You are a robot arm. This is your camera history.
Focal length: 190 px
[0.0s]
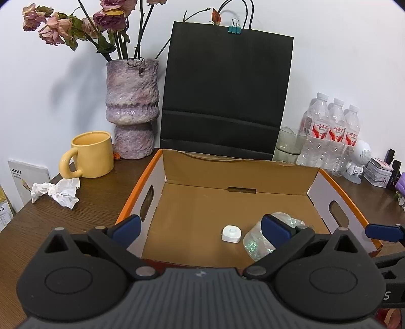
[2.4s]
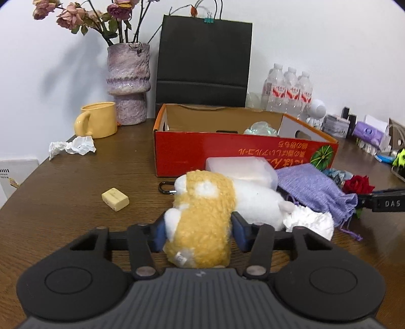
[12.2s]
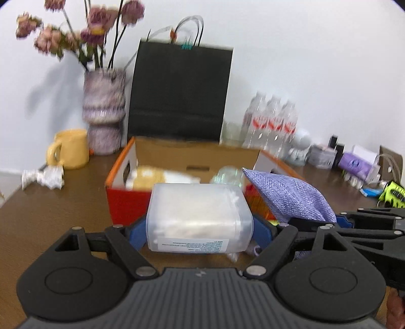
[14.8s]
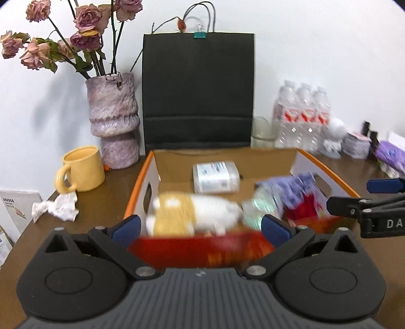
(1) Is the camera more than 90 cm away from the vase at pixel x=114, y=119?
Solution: no
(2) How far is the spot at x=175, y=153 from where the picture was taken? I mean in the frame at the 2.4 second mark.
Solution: roughly 25.1 cm
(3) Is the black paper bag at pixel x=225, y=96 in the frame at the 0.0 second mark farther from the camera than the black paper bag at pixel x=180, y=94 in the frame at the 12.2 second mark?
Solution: no
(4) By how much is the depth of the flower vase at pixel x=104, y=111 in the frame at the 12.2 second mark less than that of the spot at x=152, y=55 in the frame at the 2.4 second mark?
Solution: 7.2 cm
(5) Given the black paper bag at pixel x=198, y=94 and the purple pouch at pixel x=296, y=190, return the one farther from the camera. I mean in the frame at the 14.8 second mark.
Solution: the black paper bag
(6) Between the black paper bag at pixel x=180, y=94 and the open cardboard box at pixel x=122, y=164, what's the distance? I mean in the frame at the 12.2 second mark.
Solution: roughly 26.0 cm
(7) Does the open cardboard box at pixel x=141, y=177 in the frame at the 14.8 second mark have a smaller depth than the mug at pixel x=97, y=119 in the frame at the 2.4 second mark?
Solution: yes
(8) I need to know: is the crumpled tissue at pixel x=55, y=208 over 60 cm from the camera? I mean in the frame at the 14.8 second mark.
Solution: no
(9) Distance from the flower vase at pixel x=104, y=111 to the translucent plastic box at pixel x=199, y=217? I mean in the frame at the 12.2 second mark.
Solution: roughly 44.4 cm
